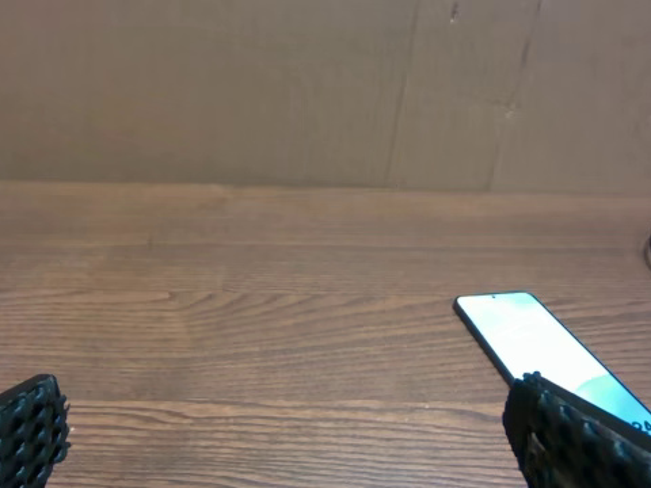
### Say whether the arm needs to shift left or right to align with the phone at [528, 343].
right

### Depth reading at the phone at [528, 343]?
339 millimeters

